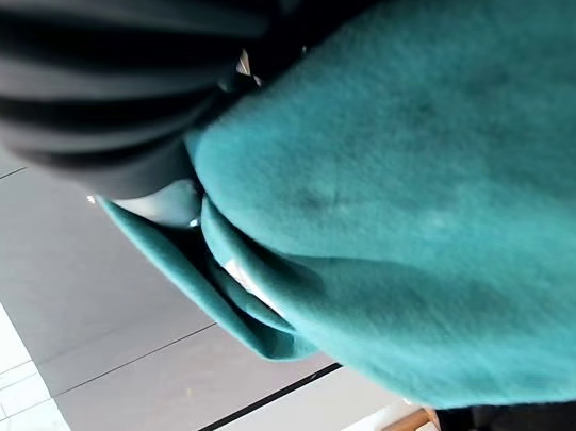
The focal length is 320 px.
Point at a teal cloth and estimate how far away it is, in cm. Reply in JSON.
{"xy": [438, 196], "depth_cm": 5.1}
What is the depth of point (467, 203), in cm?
4.9
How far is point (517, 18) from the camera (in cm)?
4.2
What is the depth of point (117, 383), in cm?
98.2
